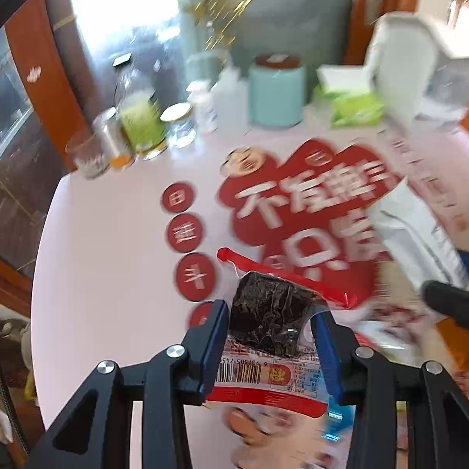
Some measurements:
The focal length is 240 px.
Prompt: In this photo, which edge of the dark snack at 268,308 faces toward the white packet at 427,260: left or right?
Response: Right

Prompt: Suppose wrapping paper unrolled sideways across the frame reached the white packet at 427,260 first and the dark snack second. Which edge, right or left, did it start at?
Response: Right

